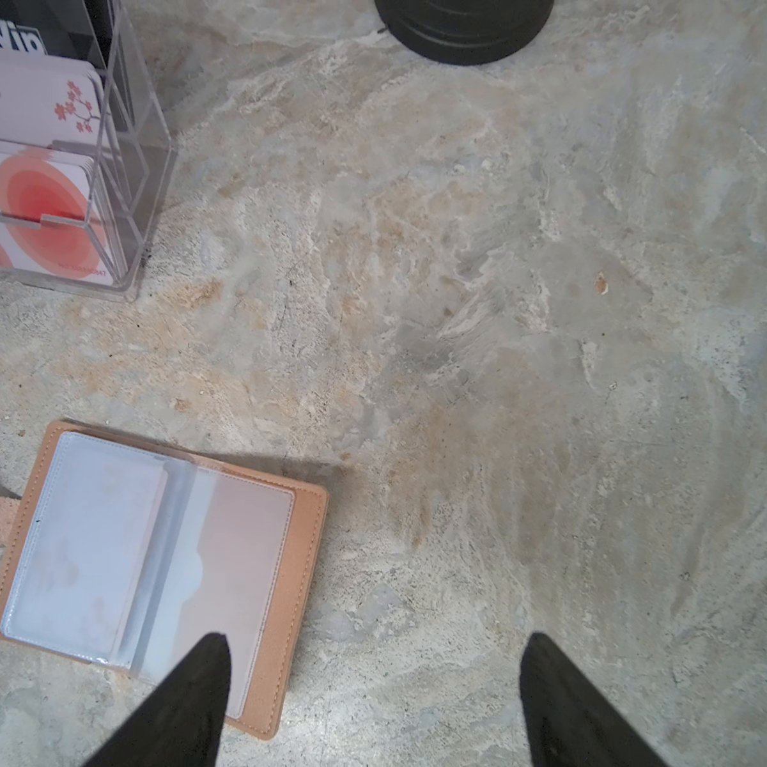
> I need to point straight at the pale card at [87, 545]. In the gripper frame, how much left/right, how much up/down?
left: 0.146 m, down: 0.069 m
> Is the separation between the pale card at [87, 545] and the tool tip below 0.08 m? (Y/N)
N
